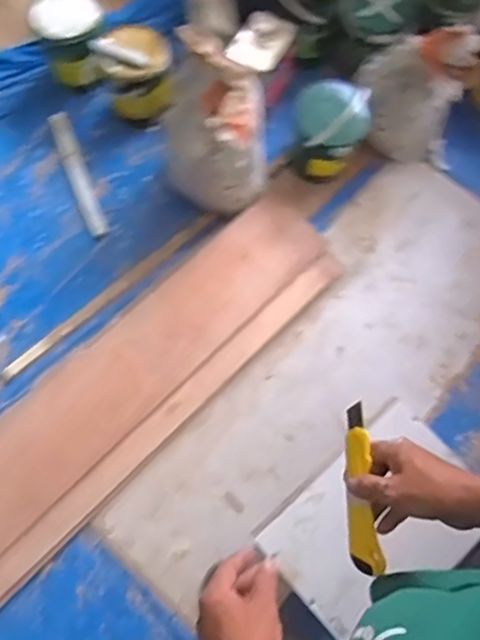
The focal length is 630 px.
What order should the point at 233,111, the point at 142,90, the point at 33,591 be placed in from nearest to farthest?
the point at 233,111 < the point at 33,591 < the point at 142,90

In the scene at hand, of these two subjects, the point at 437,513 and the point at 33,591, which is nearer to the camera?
the point at 437,513

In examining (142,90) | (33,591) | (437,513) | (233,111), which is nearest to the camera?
(437,513)

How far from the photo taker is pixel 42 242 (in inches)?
63.31

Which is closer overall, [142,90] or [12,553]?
[12,553]

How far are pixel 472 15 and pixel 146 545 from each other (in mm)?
1542

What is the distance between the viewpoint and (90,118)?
67.23 inches

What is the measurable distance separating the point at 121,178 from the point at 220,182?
33.5 cm

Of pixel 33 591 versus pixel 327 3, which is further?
pixel 327 3

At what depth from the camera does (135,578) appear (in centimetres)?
144.4

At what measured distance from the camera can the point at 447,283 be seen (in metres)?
1.615

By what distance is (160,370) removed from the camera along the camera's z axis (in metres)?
1.626

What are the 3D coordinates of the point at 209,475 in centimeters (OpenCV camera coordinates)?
(-7.2, 36.2, 147.8)

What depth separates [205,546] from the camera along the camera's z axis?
1.417m

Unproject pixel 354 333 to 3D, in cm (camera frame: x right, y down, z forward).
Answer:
(28.2, 3.1, 155.1)

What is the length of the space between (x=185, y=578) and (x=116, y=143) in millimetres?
1124

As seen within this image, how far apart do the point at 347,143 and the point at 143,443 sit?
36.48 inches

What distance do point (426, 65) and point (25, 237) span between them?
3.611ft

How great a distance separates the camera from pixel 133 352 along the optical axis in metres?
1.617

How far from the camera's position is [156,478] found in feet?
4.970

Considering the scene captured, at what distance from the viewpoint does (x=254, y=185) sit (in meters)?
1.566

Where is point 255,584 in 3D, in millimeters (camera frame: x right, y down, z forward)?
(14, 238, 574)

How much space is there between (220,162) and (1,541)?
1017 mm
